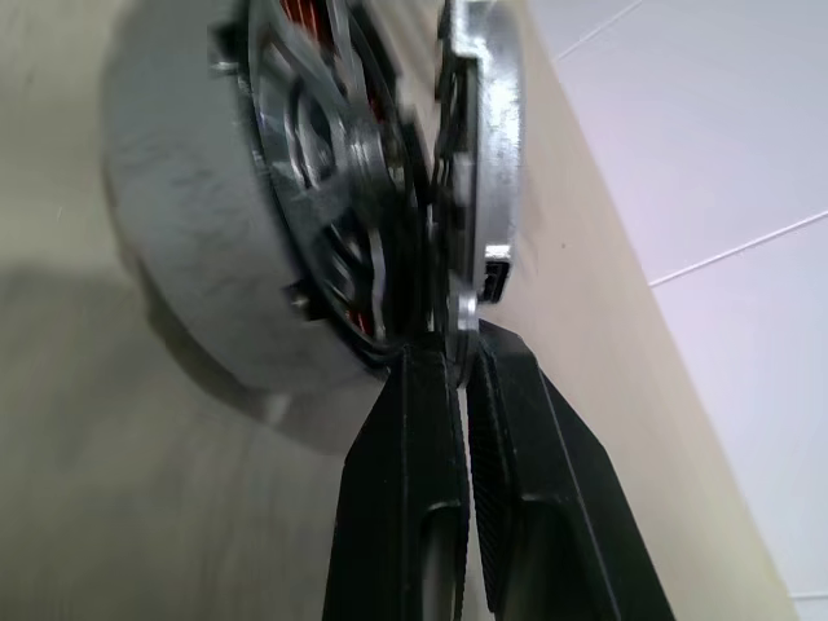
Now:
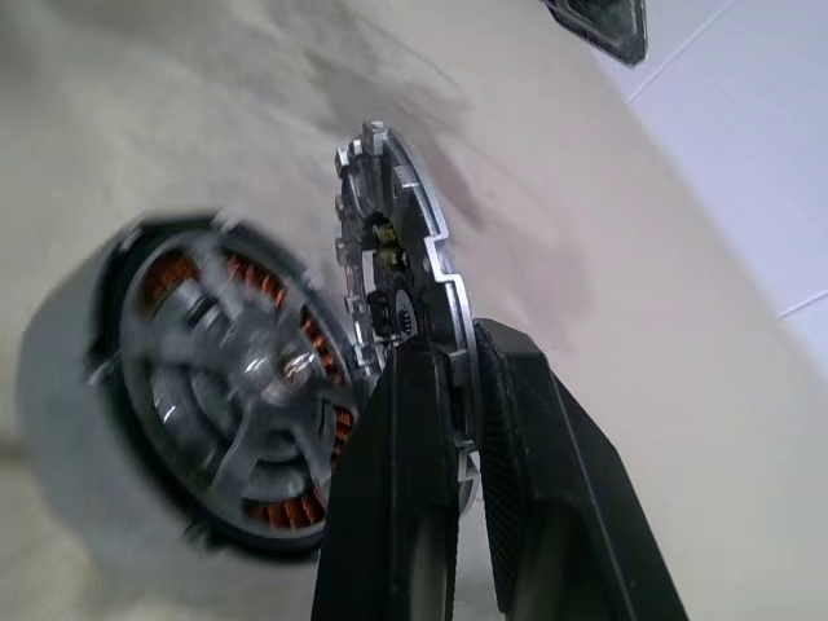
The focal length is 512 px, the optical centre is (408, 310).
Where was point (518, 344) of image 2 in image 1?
on the gripper
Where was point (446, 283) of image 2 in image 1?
moved
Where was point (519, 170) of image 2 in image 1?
hidden
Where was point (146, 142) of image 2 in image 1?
out of view
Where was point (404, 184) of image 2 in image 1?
moved
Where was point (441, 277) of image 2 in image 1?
moved
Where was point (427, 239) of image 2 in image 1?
moved
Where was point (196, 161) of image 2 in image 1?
out of view
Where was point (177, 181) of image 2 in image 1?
out of view
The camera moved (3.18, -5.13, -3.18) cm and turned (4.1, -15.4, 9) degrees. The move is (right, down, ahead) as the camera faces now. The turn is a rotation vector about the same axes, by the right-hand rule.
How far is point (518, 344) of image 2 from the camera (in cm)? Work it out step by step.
Match in image 1: it moves with the camera, so can't triangulate
Depth ≈ 8.1 cm
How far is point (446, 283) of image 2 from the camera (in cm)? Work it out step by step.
Match in image 1: it moved, so can't triangulate
Depth ≈ 8.8 cm
